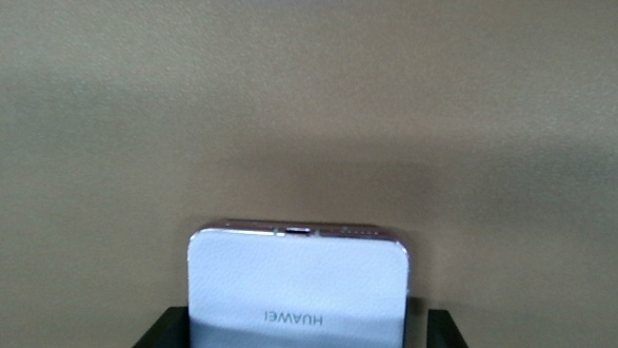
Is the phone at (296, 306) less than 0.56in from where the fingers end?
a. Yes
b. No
b
